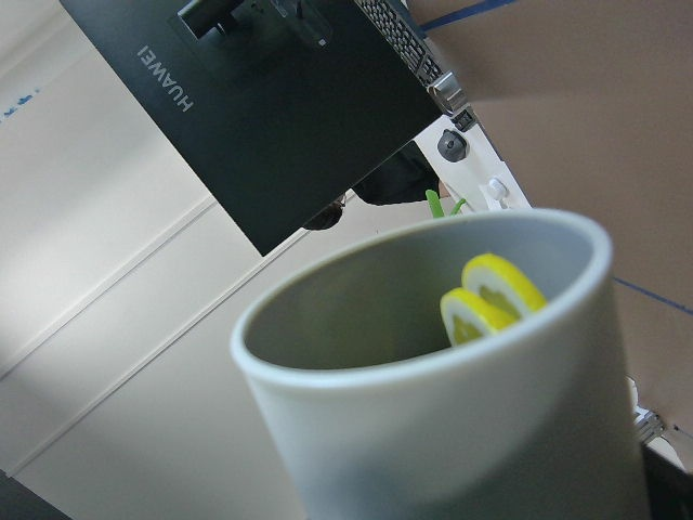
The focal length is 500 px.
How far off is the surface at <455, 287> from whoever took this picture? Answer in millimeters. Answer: 128
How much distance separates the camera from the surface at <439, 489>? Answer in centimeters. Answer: 8.1
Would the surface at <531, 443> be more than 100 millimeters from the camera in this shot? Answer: No
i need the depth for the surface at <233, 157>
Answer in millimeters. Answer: 708
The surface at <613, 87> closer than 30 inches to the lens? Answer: Yes
